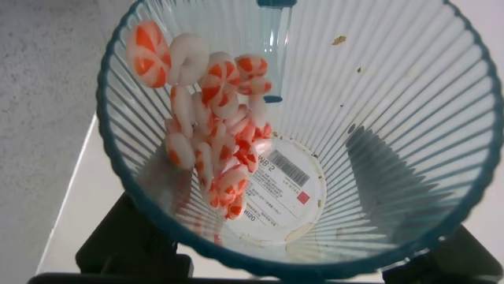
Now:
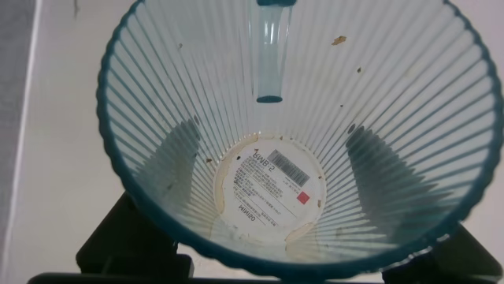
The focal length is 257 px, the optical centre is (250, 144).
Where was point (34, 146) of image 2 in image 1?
[101, 152]
